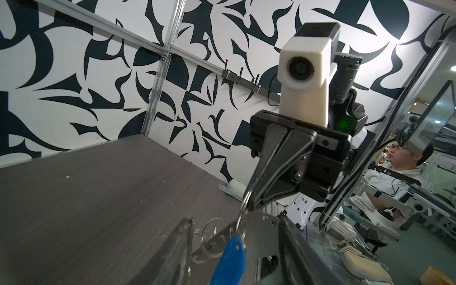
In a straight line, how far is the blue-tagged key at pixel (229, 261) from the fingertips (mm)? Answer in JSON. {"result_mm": 22}
